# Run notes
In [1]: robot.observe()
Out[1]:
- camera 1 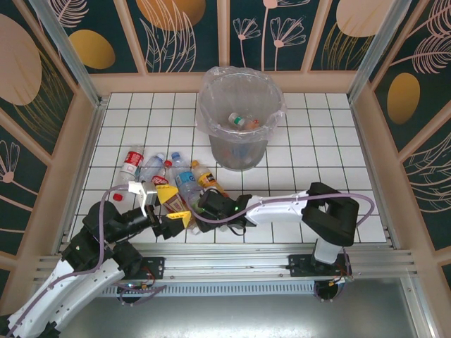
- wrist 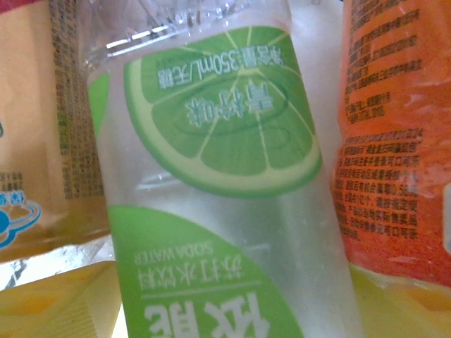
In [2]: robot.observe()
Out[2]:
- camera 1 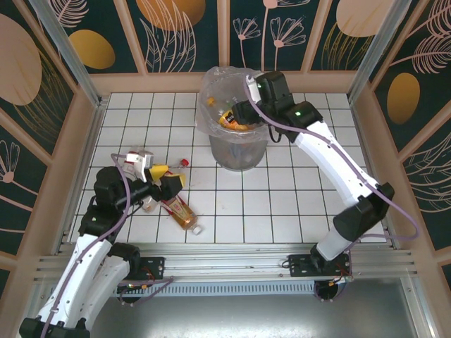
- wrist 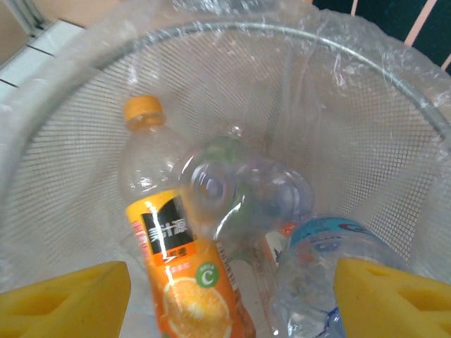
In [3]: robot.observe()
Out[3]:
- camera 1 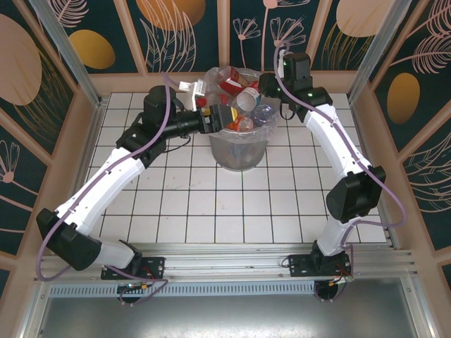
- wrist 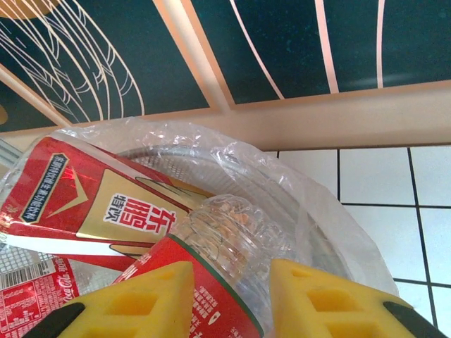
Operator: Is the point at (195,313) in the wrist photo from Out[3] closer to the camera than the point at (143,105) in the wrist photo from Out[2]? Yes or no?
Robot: Yes.
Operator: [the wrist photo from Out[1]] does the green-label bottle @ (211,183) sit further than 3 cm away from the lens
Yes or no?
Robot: Yes.
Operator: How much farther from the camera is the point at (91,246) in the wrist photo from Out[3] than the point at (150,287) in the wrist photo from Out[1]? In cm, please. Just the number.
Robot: 8.3
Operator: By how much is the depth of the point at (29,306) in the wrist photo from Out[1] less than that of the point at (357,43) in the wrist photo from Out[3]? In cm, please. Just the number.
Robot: 24.2
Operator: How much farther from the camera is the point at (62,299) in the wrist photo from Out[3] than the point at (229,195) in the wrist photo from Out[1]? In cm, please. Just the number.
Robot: 11.0
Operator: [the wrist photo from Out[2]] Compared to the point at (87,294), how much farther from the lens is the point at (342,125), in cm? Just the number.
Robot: 15.2
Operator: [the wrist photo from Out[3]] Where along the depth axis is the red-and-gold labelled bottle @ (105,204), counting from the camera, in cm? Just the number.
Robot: 14.8
